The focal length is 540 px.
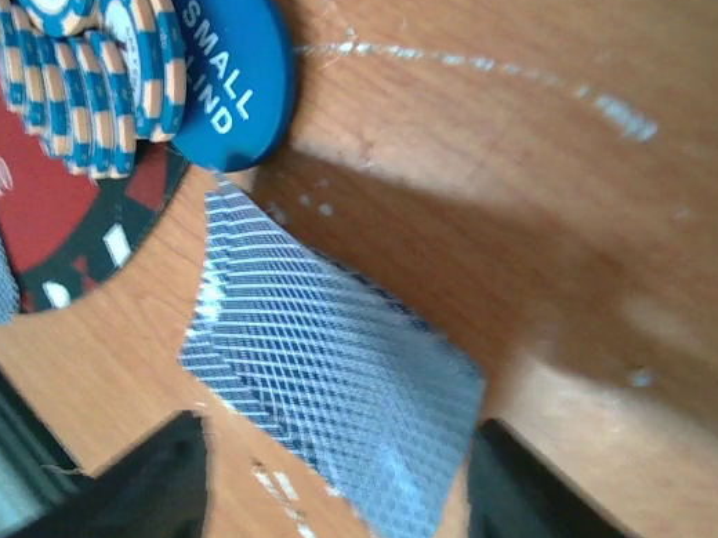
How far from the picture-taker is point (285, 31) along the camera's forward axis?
0.113m

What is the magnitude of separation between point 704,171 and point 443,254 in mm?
48

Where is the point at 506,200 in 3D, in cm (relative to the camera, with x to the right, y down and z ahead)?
(2.8, -1.3, 10.4)

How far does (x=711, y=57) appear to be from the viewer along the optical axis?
0.080 metres

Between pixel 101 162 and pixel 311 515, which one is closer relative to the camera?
pixel 101 162

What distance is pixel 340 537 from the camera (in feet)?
0.542

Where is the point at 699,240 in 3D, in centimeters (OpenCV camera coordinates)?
(5.5, -0.5, 8.9)

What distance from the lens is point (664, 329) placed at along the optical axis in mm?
96

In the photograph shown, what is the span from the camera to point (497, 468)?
7.7cm

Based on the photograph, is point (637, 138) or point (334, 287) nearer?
point (637, 138)

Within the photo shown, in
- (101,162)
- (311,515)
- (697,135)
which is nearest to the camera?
(697,135)

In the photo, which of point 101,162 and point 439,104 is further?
point 101,162

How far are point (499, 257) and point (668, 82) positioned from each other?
4.2 cm

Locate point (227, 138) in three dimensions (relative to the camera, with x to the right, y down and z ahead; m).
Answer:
(-0.032, -0.032, 0.129)

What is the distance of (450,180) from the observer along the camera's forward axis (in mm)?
109

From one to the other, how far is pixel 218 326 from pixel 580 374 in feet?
0.309

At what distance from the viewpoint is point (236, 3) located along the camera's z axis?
0.115m

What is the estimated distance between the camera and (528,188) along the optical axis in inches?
3.97

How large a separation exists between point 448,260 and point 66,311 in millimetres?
176

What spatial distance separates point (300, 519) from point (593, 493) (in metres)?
0.096

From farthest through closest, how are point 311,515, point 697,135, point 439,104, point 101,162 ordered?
point 311,515
point 101,162
point 439,104
point 697,135

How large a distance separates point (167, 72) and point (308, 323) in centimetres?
6.6

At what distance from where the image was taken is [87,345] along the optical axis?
21.9 centimetres
